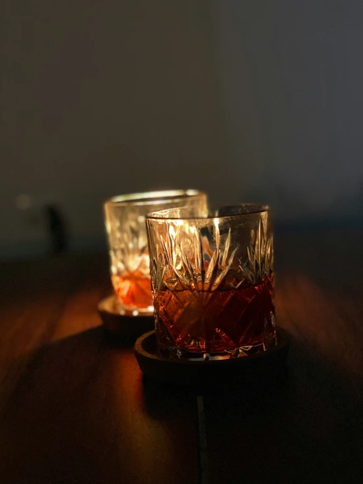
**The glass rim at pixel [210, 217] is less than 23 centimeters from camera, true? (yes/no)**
no

